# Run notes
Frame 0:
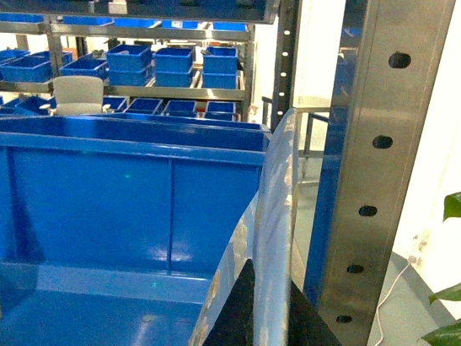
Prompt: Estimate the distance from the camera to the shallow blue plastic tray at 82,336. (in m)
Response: Around 0.339 metres.

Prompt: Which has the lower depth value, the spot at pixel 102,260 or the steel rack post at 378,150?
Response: Looks like the steel rack post at 378,150.

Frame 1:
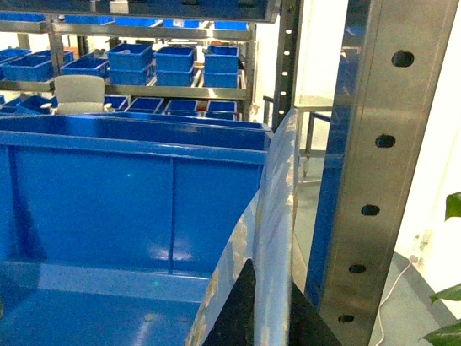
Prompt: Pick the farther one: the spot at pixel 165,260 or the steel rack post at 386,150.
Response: I'd go with the spot at pixel 165,260.

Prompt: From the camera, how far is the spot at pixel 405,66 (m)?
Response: Somewhere near 0.198 metres.

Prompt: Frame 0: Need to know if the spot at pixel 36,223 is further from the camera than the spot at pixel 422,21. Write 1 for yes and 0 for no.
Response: 1

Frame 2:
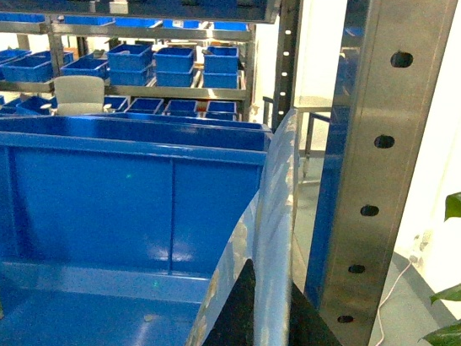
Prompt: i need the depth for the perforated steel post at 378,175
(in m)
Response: Close to 0.222 metres.

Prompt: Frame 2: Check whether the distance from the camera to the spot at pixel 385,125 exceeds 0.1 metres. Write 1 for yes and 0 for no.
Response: 1

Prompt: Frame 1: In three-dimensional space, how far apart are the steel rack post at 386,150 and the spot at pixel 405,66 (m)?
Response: ~0.050 metres

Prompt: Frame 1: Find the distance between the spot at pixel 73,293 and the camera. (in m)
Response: The spot at pixel 73,293 sits about 0.402 metres away.

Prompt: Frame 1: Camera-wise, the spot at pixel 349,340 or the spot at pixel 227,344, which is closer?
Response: The spot at pixel 227,344 is nearer.

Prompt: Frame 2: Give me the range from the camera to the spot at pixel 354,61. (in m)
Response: The depth is 0.208 metres.

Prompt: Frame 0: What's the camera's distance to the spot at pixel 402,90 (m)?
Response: The depth is 0.203 metres.

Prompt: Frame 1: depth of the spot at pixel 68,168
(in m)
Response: Depth: 0.390 metres.

